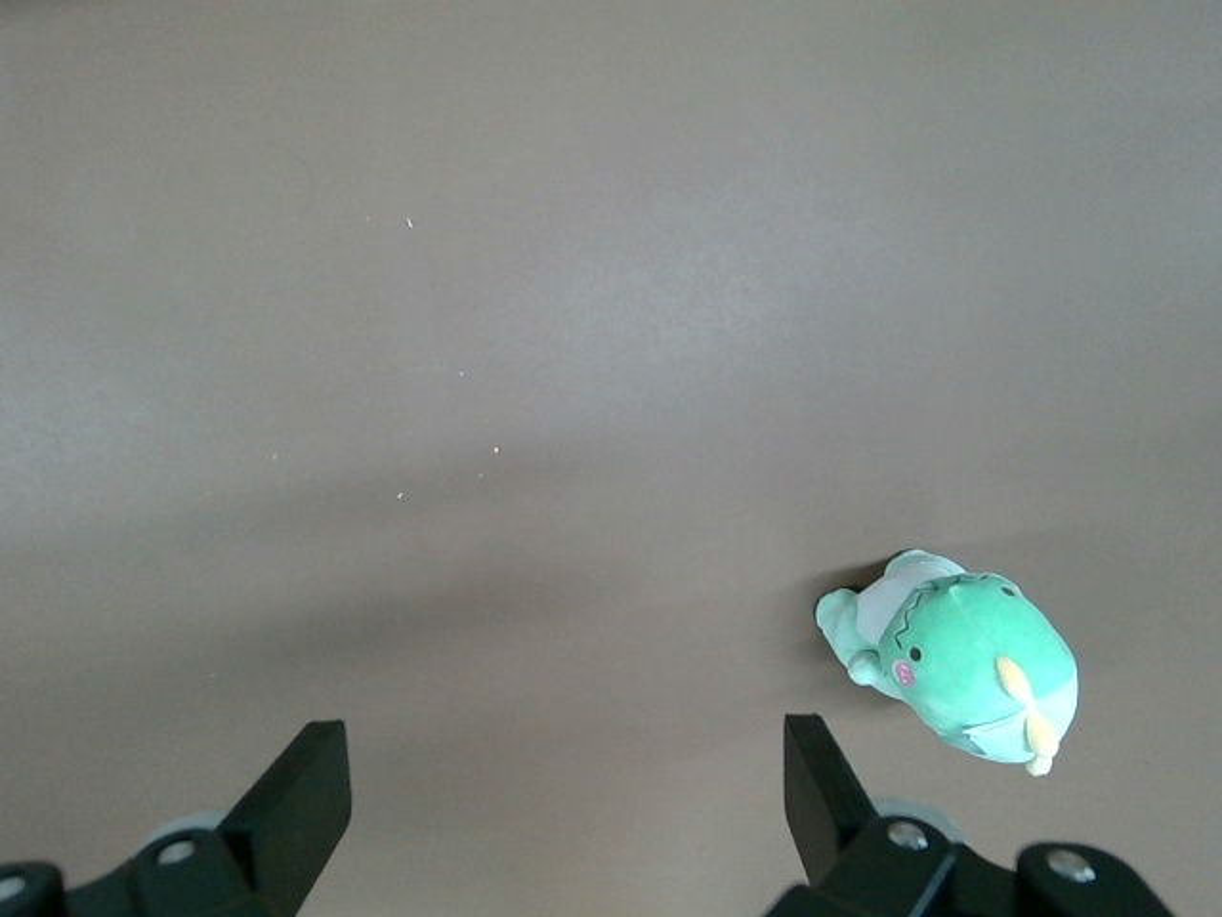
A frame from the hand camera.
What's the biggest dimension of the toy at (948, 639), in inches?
6.0 inches or so.

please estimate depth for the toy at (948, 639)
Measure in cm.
Around 42.6 centimeters.

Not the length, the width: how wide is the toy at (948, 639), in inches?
That'd be about 3.8 inches.

